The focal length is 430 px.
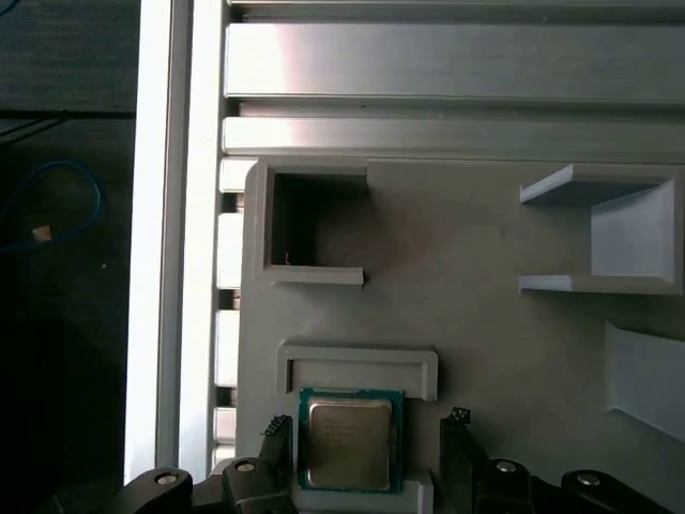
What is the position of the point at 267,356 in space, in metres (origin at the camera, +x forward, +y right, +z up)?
(0.167, -0.029, -0.037)

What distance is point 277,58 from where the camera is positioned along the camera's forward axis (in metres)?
0.176

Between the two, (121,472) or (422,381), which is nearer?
(422,381)

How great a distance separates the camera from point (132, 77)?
42.09 inches

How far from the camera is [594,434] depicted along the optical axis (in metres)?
0.161

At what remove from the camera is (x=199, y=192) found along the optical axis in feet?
0.583

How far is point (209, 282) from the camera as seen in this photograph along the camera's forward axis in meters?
0.176

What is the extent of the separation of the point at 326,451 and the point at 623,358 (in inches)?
4.47

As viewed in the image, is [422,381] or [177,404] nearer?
[422,381]

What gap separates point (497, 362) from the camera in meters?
0.163

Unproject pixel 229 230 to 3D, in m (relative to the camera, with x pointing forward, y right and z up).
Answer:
(0.176, -0.046, 0.013)

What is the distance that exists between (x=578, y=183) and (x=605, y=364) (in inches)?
2.98

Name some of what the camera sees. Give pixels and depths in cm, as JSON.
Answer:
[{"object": "cpu", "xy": [345, 439], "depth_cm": 15.0}]

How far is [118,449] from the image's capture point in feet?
3.426

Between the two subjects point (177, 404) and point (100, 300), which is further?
point (100, 300)

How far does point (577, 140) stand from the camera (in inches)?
6.77

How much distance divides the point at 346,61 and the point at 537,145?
0.086 meters

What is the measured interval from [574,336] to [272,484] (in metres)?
0.124
